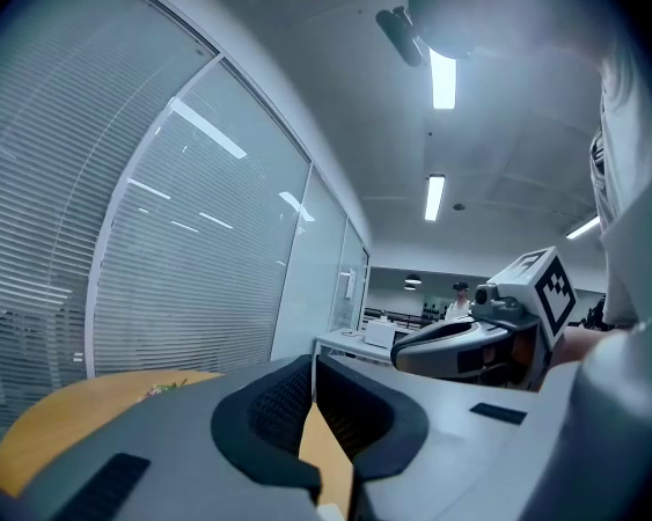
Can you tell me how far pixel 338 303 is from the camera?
2398 millimetres

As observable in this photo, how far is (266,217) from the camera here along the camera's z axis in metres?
1.128

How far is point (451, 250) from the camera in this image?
3731mm

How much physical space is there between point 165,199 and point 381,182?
3444 mm

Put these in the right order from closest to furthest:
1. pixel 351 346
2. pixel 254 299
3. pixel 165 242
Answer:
pixel 165 242 → pixel 254 299 → pixel 351 346

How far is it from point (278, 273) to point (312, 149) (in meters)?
1.257

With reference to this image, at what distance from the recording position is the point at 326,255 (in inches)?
76.89

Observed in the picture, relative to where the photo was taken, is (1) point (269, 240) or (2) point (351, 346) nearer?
(1) point (269, 240)

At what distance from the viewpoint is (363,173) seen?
10.006ft

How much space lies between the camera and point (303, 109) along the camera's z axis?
1.421m

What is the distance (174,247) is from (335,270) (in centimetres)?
180.0

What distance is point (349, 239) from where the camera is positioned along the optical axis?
2.629 metres

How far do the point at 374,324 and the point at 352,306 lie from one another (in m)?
1.117

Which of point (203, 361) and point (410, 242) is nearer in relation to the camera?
point (203, 361)

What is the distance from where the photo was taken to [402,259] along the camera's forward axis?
4073 mm

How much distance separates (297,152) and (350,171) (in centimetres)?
143.6

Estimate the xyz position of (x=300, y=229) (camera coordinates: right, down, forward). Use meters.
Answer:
(-0.218, -0.268, 1.494)

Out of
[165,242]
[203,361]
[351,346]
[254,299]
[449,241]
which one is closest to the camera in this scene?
[165,242]

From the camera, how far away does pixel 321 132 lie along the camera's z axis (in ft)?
5.764

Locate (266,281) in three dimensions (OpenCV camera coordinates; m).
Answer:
(-0.406, 0.146, 1.152)

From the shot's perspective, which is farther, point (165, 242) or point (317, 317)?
point (317, 317)

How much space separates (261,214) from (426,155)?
2.872 m

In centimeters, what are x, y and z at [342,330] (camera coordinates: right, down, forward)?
(24.5, 101.3, 241.6)
